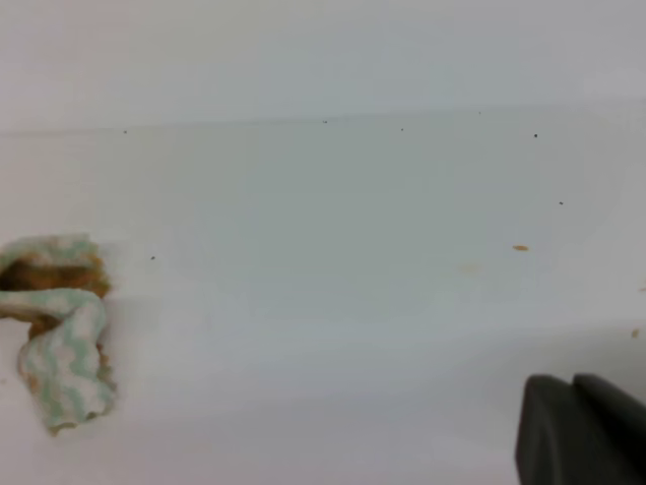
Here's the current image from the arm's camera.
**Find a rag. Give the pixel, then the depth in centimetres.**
(59, 339), 34 centimeters

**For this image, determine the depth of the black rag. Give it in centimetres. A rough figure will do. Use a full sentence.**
I can't spot any black rag.

